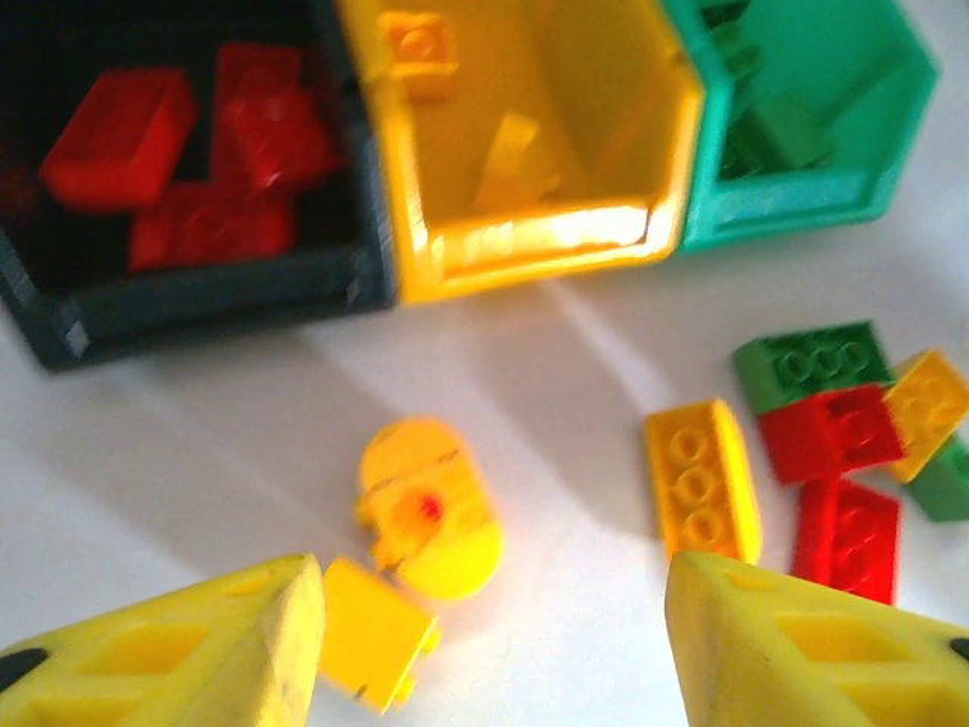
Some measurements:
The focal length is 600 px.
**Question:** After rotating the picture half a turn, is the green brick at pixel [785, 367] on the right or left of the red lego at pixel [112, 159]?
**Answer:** Left.

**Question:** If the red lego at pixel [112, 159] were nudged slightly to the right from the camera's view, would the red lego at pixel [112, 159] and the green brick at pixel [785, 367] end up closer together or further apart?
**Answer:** Closer together.

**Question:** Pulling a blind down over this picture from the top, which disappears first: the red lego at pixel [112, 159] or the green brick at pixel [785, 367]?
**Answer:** The red lego.

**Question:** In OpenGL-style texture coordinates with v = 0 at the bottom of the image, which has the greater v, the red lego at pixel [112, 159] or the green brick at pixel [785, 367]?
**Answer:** The red lego.

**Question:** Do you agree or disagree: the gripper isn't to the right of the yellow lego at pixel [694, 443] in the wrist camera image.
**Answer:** Agree.

